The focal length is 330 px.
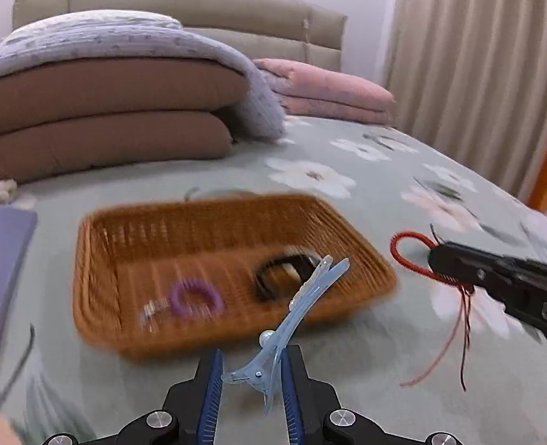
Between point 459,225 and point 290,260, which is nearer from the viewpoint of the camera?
point 290,260

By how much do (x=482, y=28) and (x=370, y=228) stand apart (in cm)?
187.2

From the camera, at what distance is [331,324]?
0.33 meters

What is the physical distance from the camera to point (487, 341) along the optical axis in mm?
340

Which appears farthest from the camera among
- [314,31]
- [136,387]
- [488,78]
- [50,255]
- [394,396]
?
[314,31]

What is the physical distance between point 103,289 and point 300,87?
1.26 metres

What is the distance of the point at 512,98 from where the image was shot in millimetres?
1403

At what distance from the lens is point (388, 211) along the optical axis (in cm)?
62.3

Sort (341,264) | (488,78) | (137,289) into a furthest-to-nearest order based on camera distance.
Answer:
(488,78), (137,289), (341,264)

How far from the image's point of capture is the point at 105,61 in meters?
0.52

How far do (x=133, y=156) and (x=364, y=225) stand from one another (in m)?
0.46

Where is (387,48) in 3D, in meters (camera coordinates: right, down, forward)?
(0.875, -1.350, 2.181)

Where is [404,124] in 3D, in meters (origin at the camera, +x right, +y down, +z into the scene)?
(0.939, -0.723, 2.190)

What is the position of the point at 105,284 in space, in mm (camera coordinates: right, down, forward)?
(-157, 55, 277)

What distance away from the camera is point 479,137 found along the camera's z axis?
166.7cm

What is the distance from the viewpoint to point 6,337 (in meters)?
0.23

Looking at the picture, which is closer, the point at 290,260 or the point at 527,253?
the point at 290,260

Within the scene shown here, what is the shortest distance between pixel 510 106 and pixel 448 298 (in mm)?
1686

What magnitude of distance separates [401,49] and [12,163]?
2.43m

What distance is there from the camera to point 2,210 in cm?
36.4

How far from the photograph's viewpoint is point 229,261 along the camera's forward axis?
37.4cm

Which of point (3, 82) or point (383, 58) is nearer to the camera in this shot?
point (3, 82)

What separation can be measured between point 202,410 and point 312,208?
1.200 ft
